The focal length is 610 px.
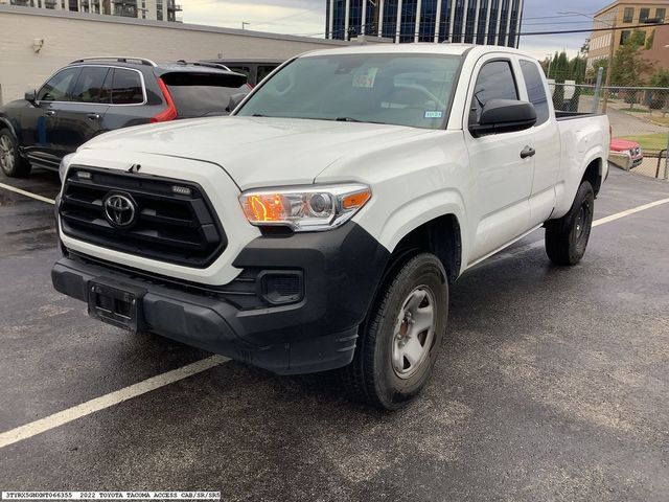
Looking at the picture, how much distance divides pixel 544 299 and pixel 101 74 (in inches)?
246

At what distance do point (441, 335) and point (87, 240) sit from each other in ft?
6.70

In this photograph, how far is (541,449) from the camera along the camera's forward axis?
9.88 feet

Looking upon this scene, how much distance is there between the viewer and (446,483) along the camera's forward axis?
2.74m

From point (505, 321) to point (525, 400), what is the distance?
1302 millimetres

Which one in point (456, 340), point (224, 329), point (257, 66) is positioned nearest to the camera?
point (224, 329)

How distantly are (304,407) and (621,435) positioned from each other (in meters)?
1.67

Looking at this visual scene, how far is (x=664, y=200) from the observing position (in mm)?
11219

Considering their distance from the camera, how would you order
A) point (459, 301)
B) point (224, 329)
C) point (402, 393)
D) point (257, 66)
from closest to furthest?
point (224, 329) < point (402, 393) < point (459, 301) < point (257, 66)

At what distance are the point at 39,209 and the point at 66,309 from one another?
3.77m

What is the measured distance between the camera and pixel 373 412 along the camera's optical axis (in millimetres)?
3307

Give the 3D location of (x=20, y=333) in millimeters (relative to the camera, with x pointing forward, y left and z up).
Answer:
(4164, 2143, -560)

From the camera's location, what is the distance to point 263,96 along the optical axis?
15.1ft

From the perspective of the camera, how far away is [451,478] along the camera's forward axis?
277 cm

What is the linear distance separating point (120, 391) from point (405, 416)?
160cm

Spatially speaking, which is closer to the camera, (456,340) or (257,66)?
(456,340)

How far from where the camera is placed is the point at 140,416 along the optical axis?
3195mm

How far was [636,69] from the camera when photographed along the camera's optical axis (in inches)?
2694

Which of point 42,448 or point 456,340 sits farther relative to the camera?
point 456,340

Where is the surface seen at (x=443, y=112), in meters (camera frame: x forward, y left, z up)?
(3.69, -0.66, 0.84)

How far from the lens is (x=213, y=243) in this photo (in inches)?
105

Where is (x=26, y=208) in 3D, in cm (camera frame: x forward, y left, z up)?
(784, 396, 54)

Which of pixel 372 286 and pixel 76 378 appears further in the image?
pixel 76 378
